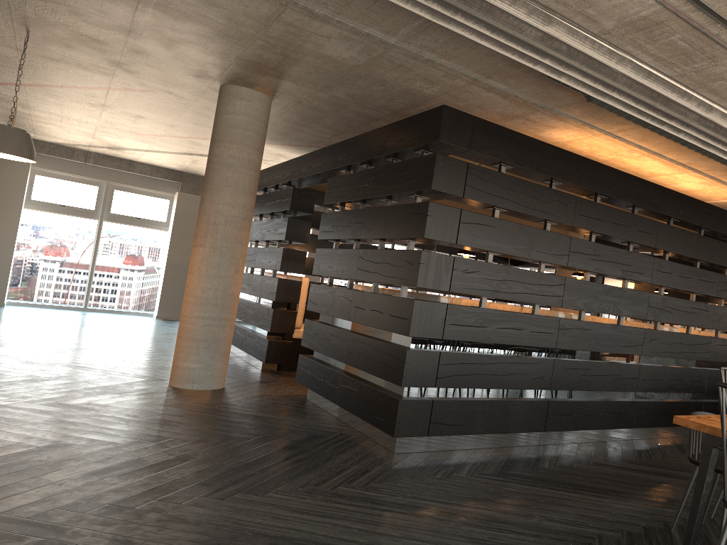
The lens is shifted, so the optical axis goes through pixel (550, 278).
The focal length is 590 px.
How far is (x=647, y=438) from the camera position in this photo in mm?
6499

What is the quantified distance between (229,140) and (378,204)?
5.56 feet

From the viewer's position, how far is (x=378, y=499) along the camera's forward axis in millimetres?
3521

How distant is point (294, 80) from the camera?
18.5 feet

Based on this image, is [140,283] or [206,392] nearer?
[206,392]

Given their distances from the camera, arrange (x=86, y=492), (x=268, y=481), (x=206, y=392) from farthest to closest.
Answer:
(x=206, y=392) → (x=268, y=481) → (x=86, y=492)

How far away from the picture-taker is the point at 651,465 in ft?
17.4

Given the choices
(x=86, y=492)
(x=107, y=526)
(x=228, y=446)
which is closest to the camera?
(x=107, y=526)

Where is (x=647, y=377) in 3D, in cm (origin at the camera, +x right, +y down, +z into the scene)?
(104, 107, 635)

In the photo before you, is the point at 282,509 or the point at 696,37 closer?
the point at 282,509

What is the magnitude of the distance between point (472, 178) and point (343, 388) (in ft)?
7.37

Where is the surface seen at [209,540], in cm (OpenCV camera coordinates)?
(-157, 120, 271)

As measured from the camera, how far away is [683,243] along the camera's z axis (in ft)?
21.8

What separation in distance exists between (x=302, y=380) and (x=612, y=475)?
343 cm

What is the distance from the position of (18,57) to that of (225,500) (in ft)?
19.1

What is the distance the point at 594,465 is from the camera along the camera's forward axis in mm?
5038

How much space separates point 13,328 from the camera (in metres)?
8.29

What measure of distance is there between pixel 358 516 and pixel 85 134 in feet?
32.7

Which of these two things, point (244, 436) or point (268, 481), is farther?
point (244, 436)

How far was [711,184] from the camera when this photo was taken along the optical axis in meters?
7.46

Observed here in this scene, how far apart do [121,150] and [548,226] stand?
9576 mm

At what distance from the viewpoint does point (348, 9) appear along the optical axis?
4021mm

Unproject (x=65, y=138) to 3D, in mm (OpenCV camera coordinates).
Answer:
(-8517, -2452, 10359)
